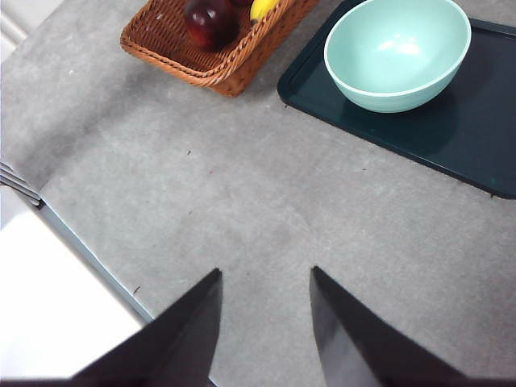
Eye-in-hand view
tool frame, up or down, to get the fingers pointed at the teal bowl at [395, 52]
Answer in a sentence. To aim directly at the teal bowl at [395, 52], the end effector must shift, in its own frame, up.
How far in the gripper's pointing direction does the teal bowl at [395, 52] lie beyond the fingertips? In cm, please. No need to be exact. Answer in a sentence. The fingertips would come level with the teal bowl at [395, 52] after a forward move of 30 cm.
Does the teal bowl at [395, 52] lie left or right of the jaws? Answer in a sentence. To line up with the teal bowl at [395, 52], the gripper must shift right.
